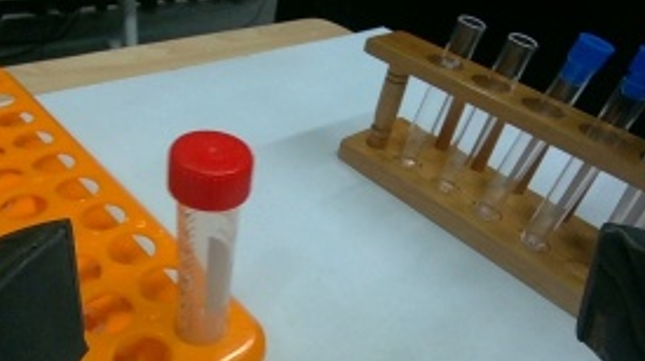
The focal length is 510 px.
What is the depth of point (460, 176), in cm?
32.9
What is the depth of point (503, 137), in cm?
41.0
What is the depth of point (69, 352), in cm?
8.3
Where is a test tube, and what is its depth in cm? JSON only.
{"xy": [589, 50], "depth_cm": 23.1}
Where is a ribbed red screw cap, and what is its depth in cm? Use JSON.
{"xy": [209, 158], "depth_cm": 12.2}
